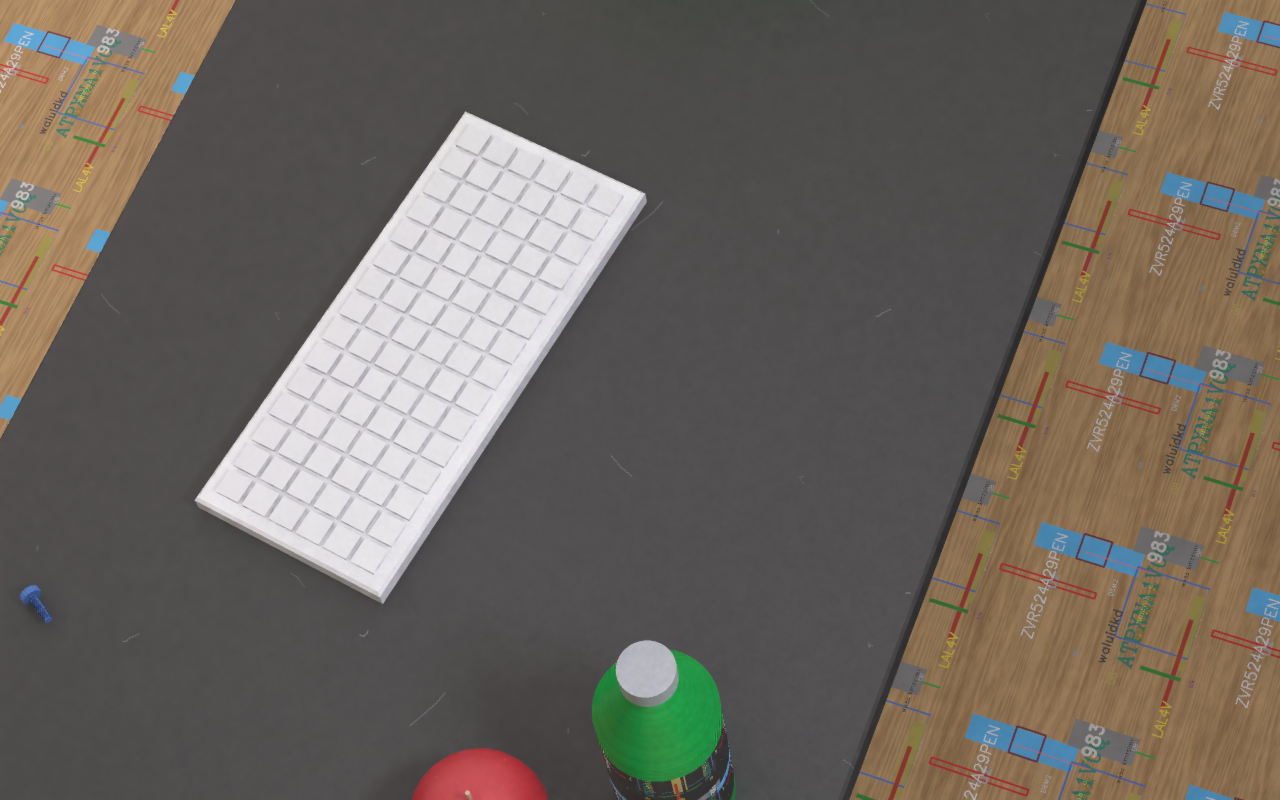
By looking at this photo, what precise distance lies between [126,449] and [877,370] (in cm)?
44.8

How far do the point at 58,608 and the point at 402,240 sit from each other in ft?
0.98

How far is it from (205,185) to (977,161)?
0.48 m

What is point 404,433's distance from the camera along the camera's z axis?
5.313 ft

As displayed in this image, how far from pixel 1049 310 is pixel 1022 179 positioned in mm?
753

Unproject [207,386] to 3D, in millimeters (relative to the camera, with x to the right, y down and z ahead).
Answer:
(-260, -8, 1665)

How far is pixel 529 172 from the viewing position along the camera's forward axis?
5.554ft

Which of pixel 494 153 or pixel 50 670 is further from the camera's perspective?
pixel 494 153

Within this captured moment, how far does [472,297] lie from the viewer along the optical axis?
165.7 centimetres

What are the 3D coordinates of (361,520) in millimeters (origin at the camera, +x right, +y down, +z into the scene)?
(-160, 69, 1596)

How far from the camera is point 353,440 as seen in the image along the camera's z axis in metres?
1.62

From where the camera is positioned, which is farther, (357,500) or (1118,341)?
(1118,341)

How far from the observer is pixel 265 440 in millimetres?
1626

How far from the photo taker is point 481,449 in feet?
5.32

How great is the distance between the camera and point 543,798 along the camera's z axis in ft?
4.85

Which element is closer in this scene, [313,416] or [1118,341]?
[313,416]

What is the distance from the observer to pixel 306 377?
5.389 ft
